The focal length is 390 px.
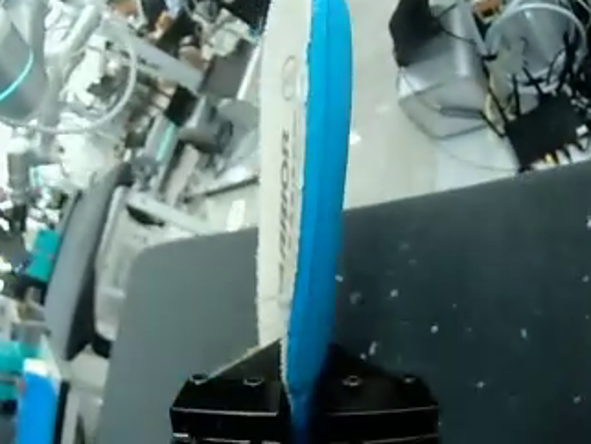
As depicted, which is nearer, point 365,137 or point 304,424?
point 304,424

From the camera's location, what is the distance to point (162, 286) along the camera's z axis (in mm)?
525

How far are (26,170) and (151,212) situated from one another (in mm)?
516

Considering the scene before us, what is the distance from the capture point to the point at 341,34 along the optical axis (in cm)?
7.1

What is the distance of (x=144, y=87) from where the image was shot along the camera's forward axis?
12.174 ft

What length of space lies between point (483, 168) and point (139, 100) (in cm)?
369.4

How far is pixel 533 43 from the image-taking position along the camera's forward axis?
771 millimetres

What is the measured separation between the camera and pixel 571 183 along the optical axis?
0.556ft

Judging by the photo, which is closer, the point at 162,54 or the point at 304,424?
the point at 304,424

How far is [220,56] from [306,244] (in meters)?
2.11

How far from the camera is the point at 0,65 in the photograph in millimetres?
338

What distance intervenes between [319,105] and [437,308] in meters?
0.17

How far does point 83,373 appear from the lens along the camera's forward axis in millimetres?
1162

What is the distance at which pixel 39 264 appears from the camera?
235.3cm

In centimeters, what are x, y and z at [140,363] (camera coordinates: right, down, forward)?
(-21.8, 20.1, 49.4)

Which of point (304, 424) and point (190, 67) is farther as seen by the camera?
point (190, 67)

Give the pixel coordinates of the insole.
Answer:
(299, 177)

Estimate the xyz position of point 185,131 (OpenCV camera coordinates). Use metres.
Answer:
(-0.693, -0.560, 2.327)
